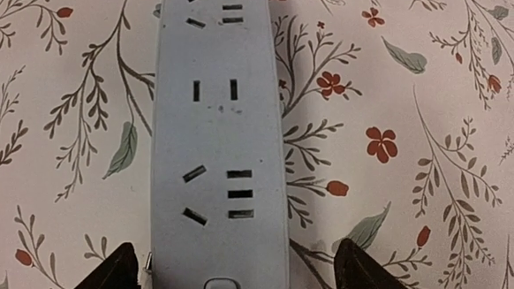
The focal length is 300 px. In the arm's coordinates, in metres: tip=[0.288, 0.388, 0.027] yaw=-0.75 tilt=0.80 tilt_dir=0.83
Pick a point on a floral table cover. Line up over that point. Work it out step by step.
Floral table cover: pixel (393, 19)
Where the gripper would land: (236, 258)
Gap right in the image ~ 0.089 m
Gap up in the image ~ 0.109 m
Image right, in the arm's axes = (cos(yaw), sin(yaw)) = (cos(-0.75), sin(-0.75)) = (0.732, -0.682)
Image up, in the arm's axes = (-sin(yaw), cos(yaw)) = (0.682, 0.732)
Move = gap right * image right + gap up * image up = 0.089 * (0.732, -0.682) + 0.109 * (0.682, 0.732) = (0.139, 0.019) m
Target = tip + move = (0.288, 0.388) + (0.139, 0.019) = (0.427, 0.407) m
Length of the move = sqrt(0.139**2 + 0.019**2) = 0.140 m
Lined up before the move (within 0.02 m)? 0.140 >= 0.02, so no
